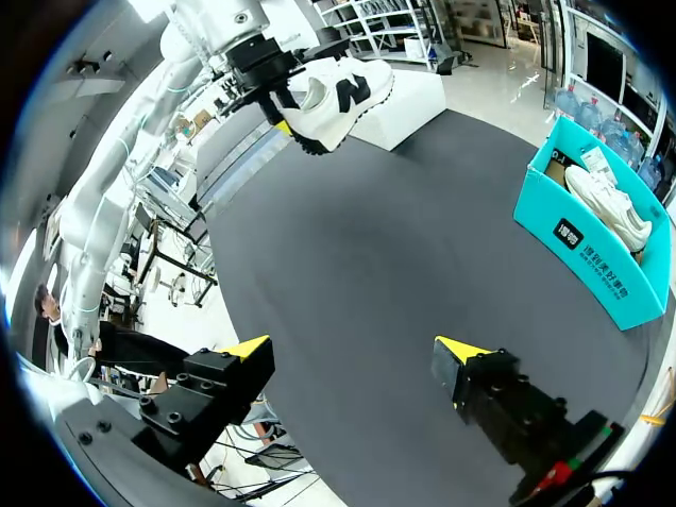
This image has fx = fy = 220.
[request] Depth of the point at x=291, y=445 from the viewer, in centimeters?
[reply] 72 cm or so.
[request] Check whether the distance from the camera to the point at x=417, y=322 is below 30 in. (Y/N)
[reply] Y
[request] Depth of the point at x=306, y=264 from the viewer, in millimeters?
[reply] It's roughly 544 mm from the lens.
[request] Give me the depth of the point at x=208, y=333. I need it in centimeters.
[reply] Approximately 175 cm.
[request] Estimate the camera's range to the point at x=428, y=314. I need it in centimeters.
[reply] 37 cm or so.
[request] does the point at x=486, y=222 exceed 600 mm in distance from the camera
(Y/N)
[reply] N
